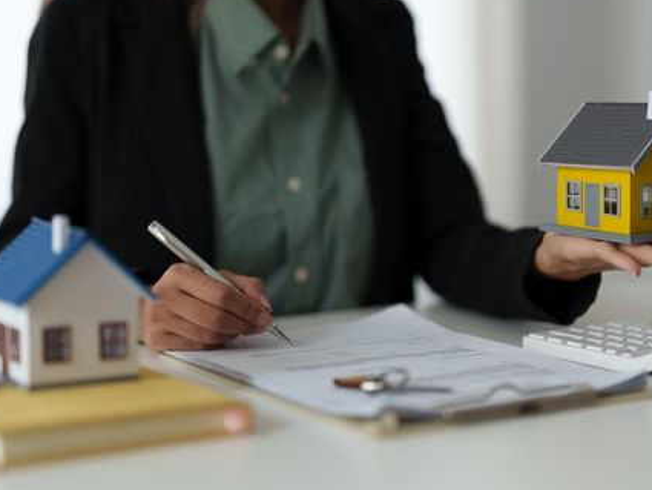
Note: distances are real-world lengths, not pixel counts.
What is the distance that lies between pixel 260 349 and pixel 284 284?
1.62 feet

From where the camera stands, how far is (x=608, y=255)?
1002mm

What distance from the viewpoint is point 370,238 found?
159cm

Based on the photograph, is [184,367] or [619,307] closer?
[184,367]

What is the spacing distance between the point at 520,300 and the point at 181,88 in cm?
53

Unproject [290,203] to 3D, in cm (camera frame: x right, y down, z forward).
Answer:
(-5, -5, 152)

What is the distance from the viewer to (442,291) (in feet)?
4.74

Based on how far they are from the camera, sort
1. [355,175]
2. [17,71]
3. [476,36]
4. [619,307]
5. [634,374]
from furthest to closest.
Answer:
1. [476,36]
2. [17,71]
3. [355,175]
4. [619,307]
5. [634,374]

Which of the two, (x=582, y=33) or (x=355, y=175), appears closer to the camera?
(x=355, y=175)

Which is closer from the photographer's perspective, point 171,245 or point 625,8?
point 171,245

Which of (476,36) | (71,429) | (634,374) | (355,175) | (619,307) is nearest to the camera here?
(71,429)

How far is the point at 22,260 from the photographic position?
0.82 meters

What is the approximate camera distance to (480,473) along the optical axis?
70cm

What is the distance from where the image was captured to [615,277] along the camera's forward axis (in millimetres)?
1492

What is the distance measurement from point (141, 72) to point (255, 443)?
810 millimetres

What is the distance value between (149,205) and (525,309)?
493 millimetres

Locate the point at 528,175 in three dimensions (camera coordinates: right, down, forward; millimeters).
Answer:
(558, -190, 3189)

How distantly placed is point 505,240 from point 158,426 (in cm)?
68

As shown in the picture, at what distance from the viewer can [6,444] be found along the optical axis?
70cm

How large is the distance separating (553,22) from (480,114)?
36 centimetres

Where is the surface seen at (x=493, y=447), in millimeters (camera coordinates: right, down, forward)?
(109, 132, 752)

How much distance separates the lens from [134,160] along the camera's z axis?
1.44 m

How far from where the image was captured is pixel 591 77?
3.26 metres
